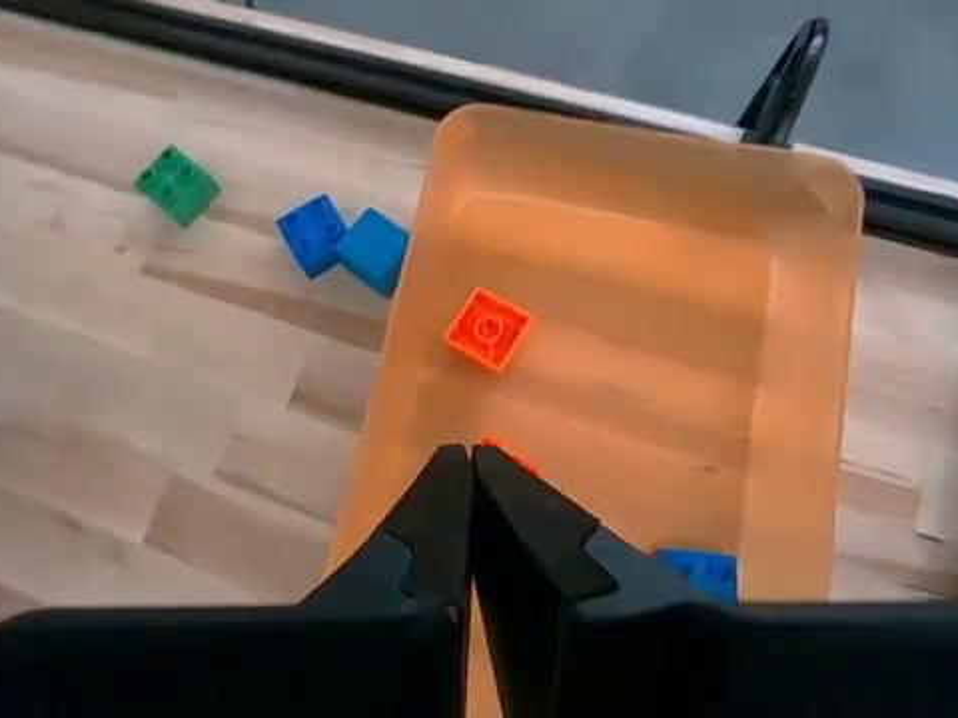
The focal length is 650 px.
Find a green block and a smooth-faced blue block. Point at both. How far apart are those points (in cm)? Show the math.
Green block: at (176, 182), depth ≈ 36.0 cm
Smooth-faced blue block: at (372, 246), depth ≈ 32.7 cm
Gap across the image ≈ 11.9 cm
Depth gap = 36.0 - 32.7 = 3.3 cm
Distance = √(gap across the image² + depth gap²) = √(11.9² + 3.3²) = 12.3 cm
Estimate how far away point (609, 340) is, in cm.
33.4
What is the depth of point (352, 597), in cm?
6.0
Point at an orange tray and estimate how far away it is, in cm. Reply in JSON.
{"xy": [665, 240], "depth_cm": 34.4}
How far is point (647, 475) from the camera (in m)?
0.315
